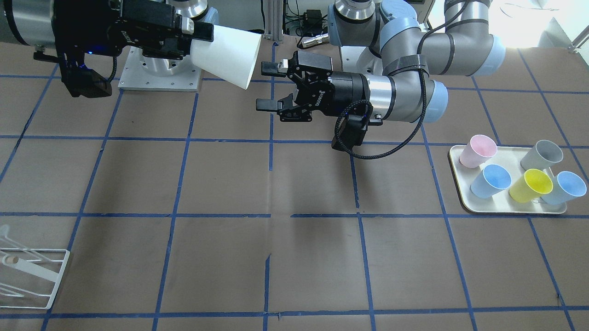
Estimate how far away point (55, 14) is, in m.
0.378
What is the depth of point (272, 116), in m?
1.014
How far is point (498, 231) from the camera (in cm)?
86.3
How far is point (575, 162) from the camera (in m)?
0.984
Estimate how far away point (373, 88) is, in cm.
51.8
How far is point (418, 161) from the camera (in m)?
0.961
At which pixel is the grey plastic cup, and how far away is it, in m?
(545, 153), 0.932 m
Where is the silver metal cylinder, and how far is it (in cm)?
(318, 39), 117.9 cm
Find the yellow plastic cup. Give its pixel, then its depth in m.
(534, 184), 0.884 m
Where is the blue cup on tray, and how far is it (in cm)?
(493, 179), 89.5 cm
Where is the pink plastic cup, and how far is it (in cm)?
(480, 148), 93.9 cm
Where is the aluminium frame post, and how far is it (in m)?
(273, 8), 1.085 m
